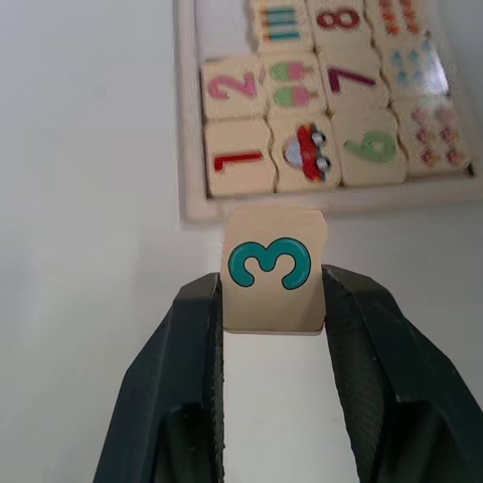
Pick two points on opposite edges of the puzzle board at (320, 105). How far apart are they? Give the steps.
Real size ~ 13.6 cm
Opposite edges: (179, 110), (469, 101)
Apparent size = sqrt((469 - 179)**2 + (110 - 101)**2) = 290 px
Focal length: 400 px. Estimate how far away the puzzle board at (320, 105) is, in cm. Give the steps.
Depth = focal length * real size / apparent size = 400 * 13.6 / 290 = 18.8 cm
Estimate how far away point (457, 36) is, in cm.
19.8
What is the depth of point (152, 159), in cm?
17.3
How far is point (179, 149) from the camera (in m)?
0.174
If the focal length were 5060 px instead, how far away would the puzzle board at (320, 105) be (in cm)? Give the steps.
Depth = focal length * real size / apparent size = 5060 * 13.6 / 290 = 237.3 cm
